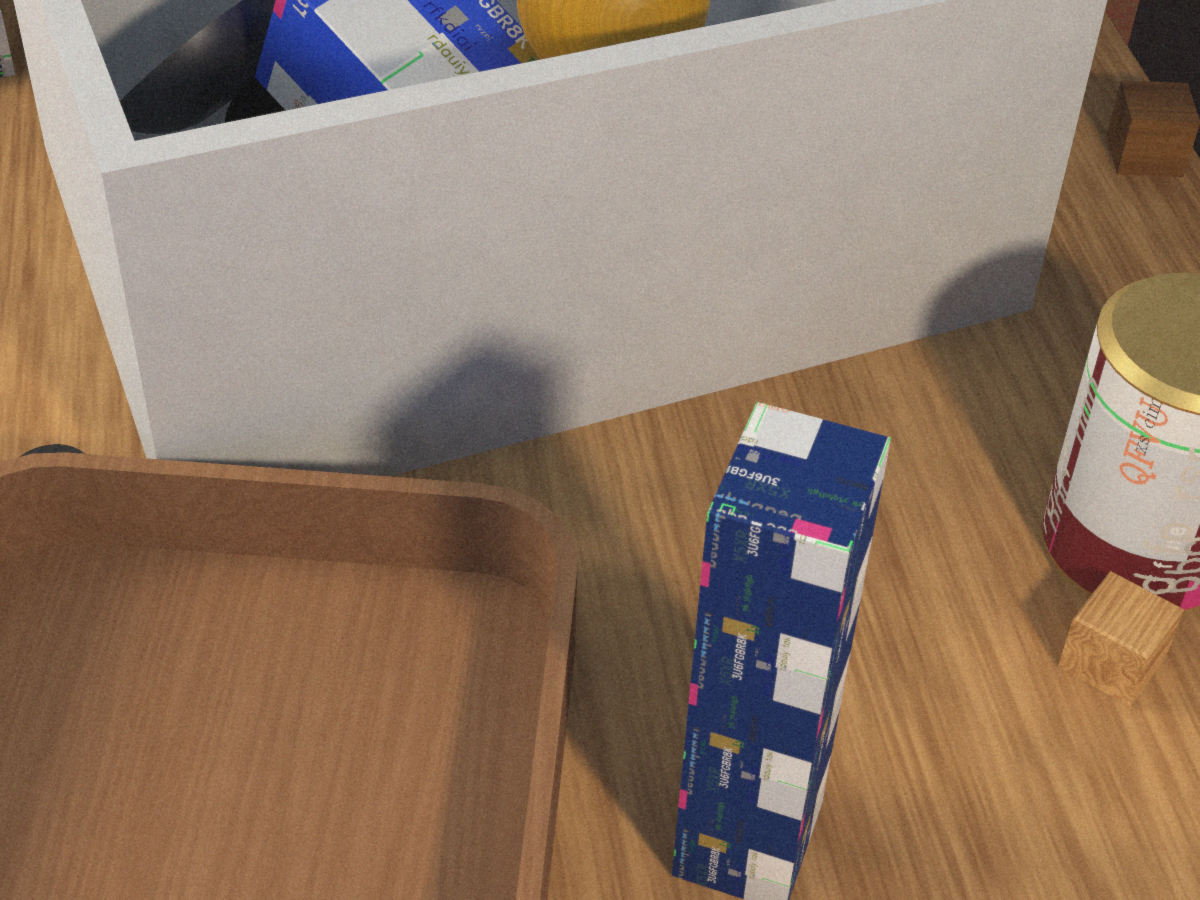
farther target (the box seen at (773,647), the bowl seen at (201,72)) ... The bowl
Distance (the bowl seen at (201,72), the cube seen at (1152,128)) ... 43.3 centimetres
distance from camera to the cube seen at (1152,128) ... 89.4 centimetres
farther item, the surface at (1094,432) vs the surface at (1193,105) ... The surface at (1193,105)
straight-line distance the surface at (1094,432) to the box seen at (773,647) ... 20.1 centimetres
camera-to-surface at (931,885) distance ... 63.4 centimetres
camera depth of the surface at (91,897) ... 61.8 centimetres
